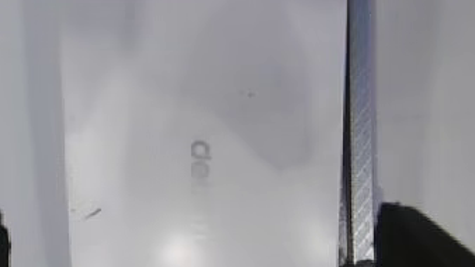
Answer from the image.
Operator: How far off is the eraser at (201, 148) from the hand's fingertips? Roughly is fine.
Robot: 0.05 meters.
